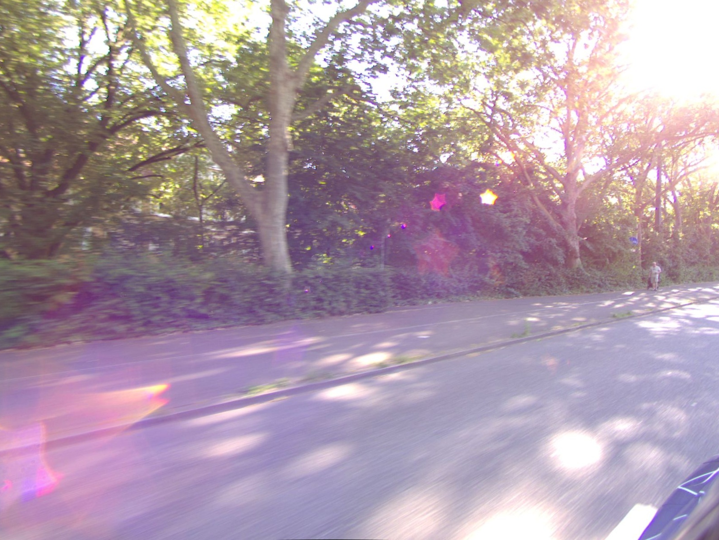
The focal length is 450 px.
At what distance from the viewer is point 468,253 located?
65.2ft

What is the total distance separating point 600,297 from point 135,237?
18.1m

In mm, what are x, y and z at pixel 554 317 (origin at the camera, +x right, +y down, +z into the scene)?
(5286, 1234, 12474)

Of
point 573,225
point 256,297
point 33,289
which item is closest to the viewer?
point 33,289

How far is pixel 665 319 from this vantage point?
13453 millimetres

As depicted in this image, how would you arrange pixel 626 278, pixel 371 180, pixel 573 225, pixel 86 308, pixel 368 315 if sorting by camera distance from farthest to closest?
pixel 626 278 > pixel 573 225 > pixel 371 180 > pixel 368 315 > pixel 86 308

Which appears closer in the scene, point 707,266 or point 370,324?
point 370,324

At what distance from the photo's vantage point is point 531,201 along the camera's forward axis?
68.1 feet

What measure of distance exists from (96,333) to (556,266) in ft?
64.9

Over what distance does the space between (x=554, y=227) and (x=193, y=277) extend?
19077 mm

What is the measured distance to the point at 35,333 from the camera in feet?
23.3

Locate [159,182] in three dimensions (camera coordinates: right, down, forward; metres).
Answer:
(-13.34, -5.62, 28.94)

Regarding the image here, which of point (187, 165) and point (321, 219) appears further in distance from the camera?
point (187, 165)

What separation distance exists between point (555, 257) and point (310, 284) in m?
17.7

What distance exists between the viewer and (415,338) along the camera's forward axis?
8864 mm

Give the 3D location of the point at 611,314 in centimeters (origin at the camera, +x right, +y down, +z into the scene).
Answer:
(746, 127, 1374)

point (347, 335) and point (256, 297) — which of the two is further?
point (256, 297)

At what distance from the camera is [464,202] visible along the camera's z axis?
64.2 feet

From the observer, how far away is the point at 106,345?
7220mm

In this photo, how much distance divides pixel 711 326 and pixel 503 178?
450 inches

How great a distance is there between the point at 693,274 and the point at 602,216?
19.2m

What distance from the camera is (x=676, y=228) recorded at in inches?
1419

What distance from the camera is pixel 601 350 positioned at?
8378mm
